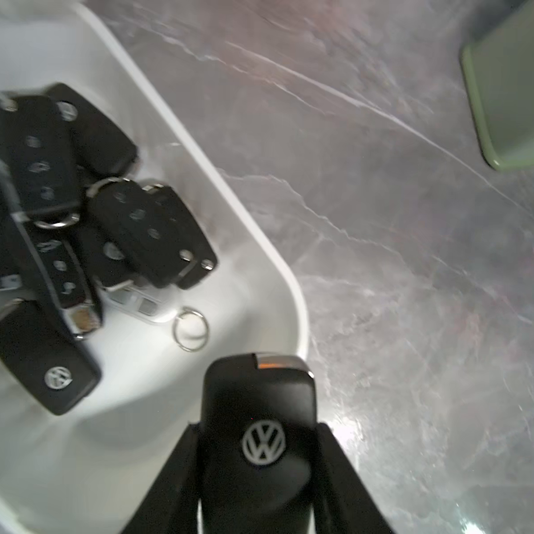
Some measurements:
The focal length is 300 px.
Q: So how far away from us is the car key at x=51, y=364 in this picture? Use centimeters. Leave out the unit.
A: 16.8
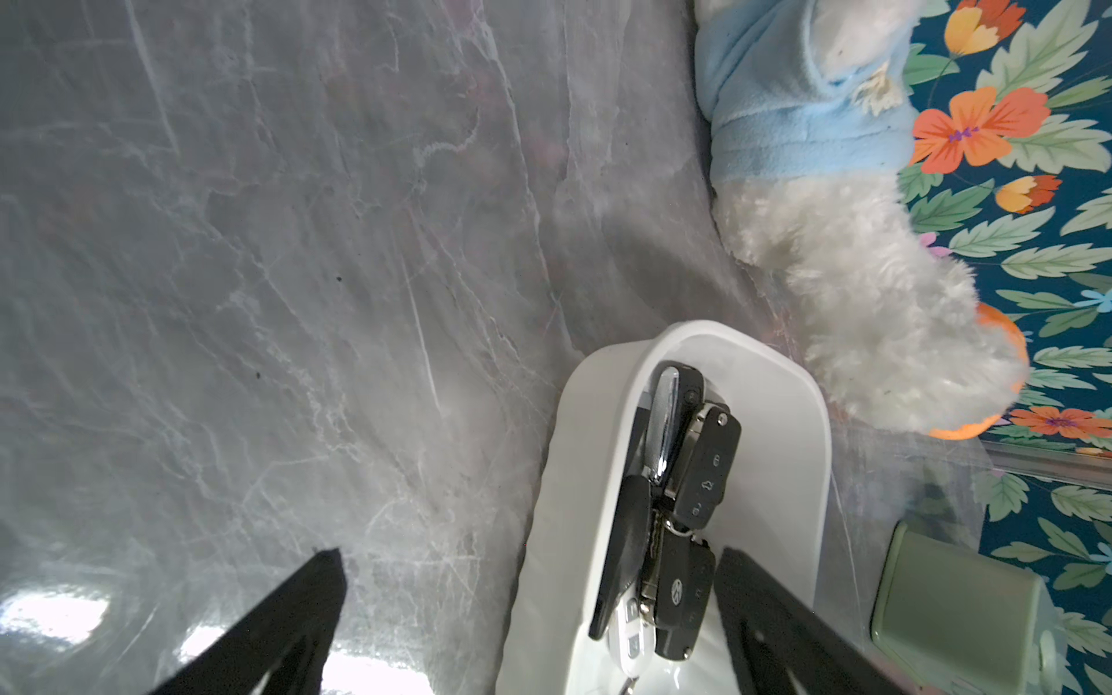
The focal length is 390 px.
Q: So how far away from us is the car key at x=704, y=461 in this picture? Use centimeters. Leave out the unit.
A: 21.2
